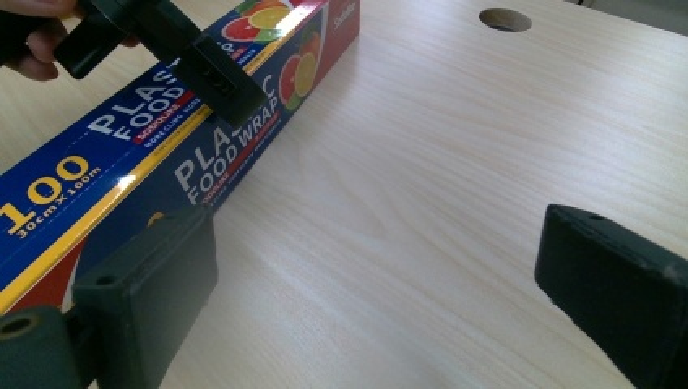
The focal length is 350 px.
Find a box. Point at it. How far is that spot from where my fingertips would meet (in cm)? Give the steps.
Where the fingertips would meet: pixel (371, 214), depth ~ 11.2 cm
Box: pixel (150, 158), depth ~ 14.5 cm
Ahead = object depth - fingertip depth = 14.5 - 11.2 = 3.3 cm
Right of the fingertips ~ -8.9 cm
Down from the fingertips ~ -2.1 cm
Total distance = sqrt(ahead**2 + right**2 + down**2) = sqrt(3.3**2 + (-8.9)**2 + (-2.1)**2) = 9.7 cm
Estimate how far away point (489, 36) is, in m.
0.314
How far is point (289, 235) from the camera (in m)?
0.183
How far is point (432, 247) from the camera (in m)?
0.180
